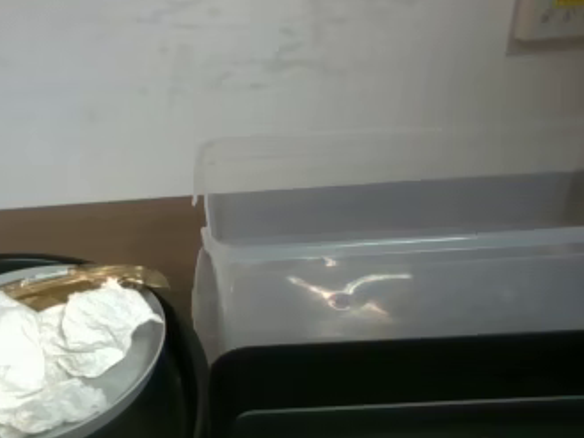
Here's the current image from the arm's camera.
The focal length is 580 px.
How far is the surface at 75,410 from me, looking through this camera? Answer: 30.5 centimetres
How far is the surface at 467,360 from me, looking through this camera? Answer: 33.9 centimetres
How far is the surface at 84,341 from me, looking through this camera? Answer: 33.0 centimetres
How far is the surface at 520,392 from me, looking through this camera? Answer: 35.1 centimetres
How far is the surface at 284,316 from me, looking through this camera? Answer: 32.2 centimetres
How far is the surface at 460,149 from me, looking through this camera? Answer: 50.1 centimetres
